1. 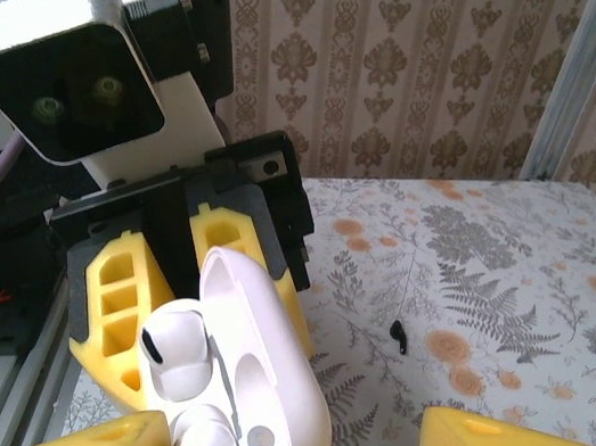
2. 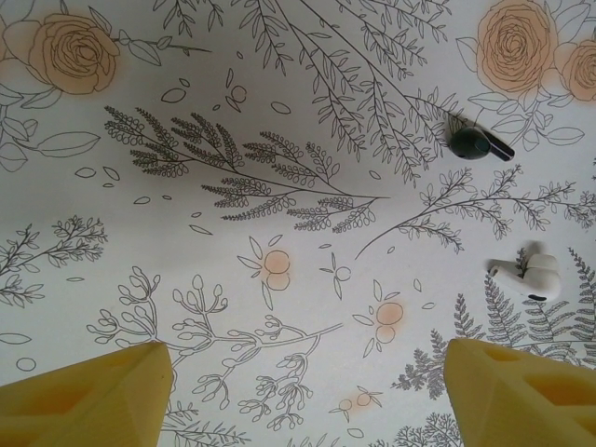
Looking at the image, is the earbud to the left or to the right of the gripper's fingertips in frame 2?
right
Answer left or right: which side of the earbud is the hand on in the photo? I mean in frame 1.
right
